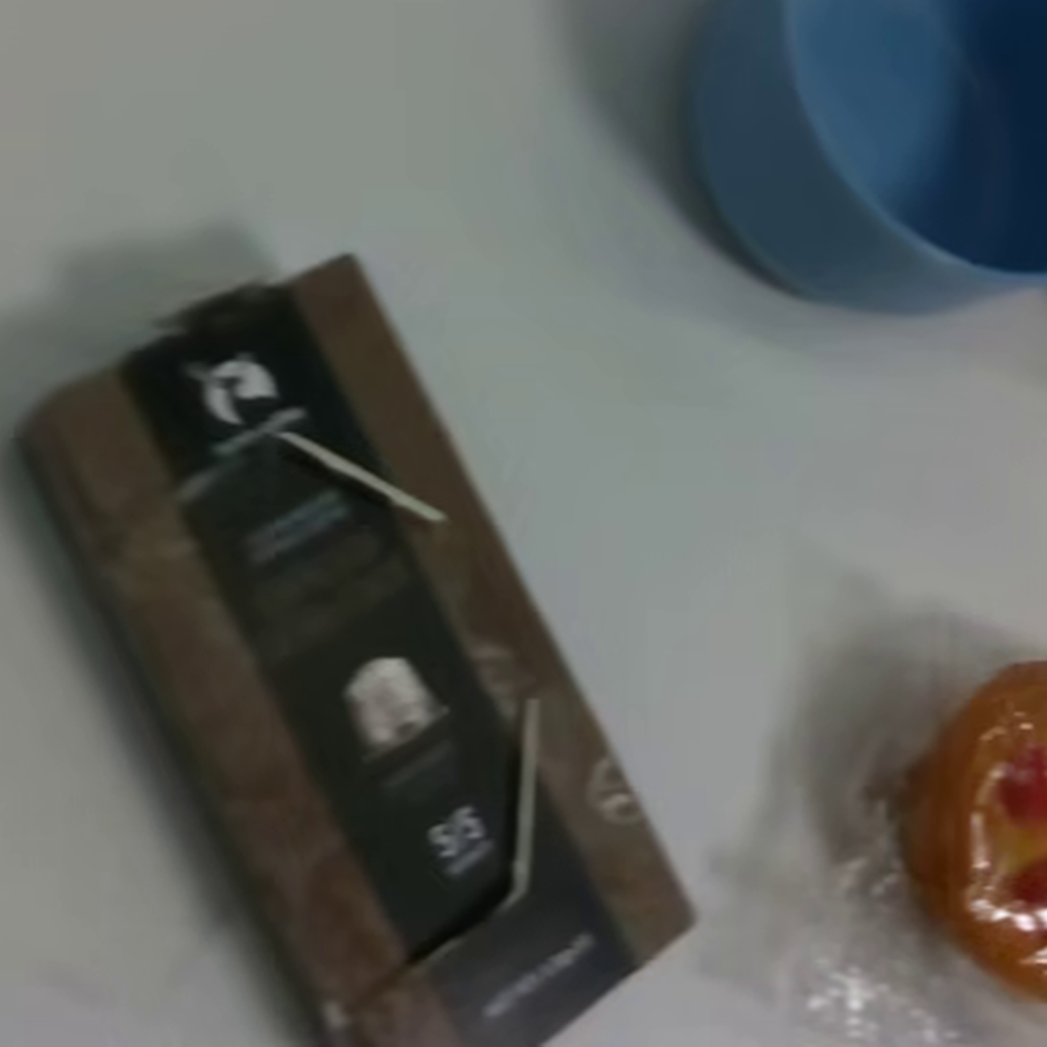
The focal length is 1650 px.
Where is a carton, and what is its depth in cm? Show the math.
Pixel: (354, 654)
Edges: (183, 770), (525, 592)
Size in the image = sqrt((525 - 183)^2 + (770 - 592)^2) = 386 px
Actual size: about 6.8 cm
Distance from the camera = focal length * actual size / size in the image = 1650 * 6.8 / 386 = 29.1 cm
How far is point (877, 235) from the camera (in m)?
0.33
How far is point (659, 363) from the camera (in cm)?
36.2
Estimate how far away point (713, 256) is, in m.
0.38
